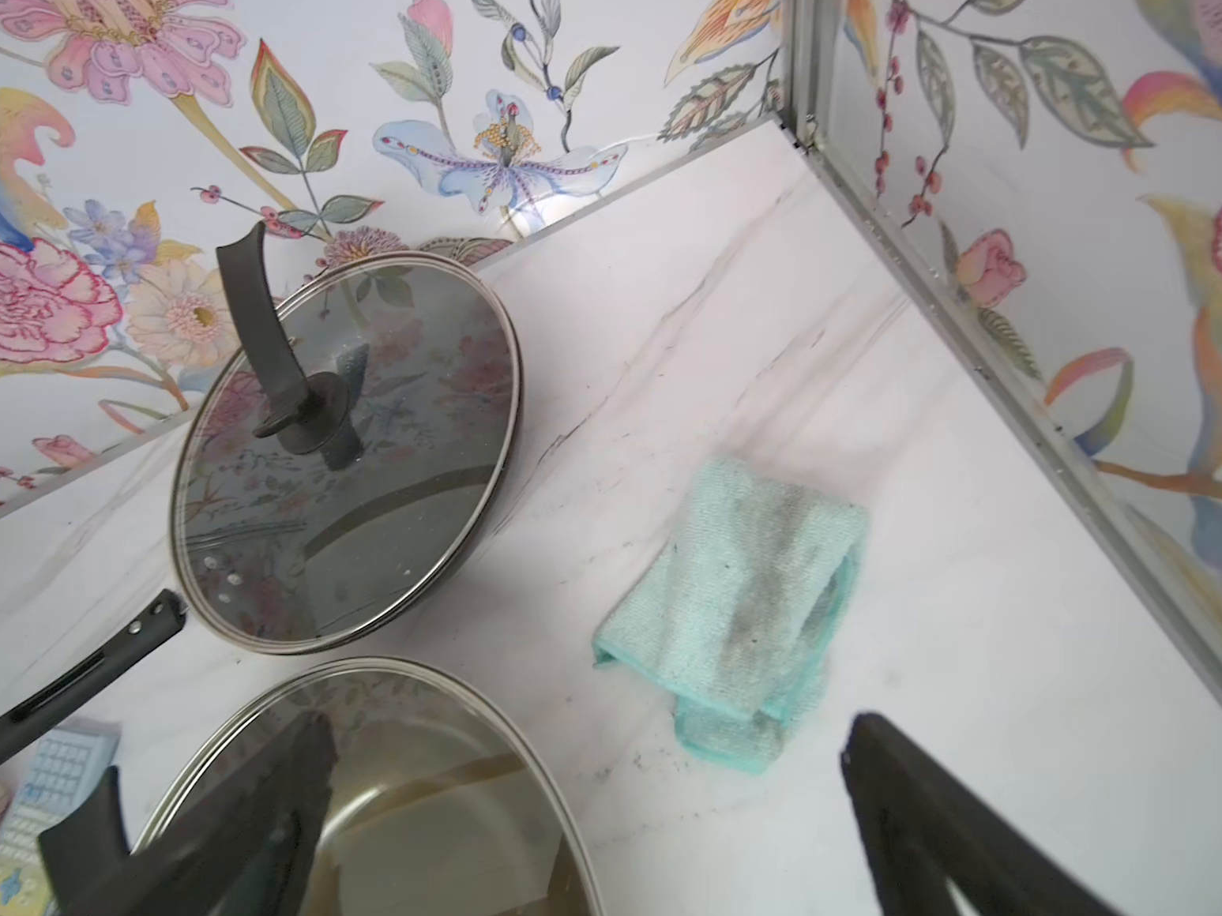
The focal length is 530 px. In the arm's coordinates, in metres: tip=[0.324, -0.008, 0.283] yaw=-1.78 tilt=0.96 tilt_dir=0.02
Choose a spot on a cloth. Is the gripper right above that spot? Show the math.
Cloth: pixel (741, 605)
Spot straight below the gripper: (721, 736)
Error right in the picture ≈ 0.021 m
Error up in the picture ≈ 0.066 m
Picture right, in the arm's axes = (cos(yaw), sin(yaw)) = (cos(-1.78), sin(-1.78)) = (-0.208, -0.978)
Picture up, in the arm's axes = (-sin(yaw), cos(yaw)) = (0.978, -0.208)
Move = error right · picture right + error up · picture up = 0.021 · (-0.208, -0.978) + 0.066 · (0.978, -0.208) = (0.060, -0.034) m
Goal = tip + move = (0.324, -0.008) + (0.060, -0.034) = (0.384, -0.042) m
Length of the move = √(0.060² + (-0.034)²) = 0.069 m
Lined up (within 0.02 m)? 0.069 ≥ 0.02, so no
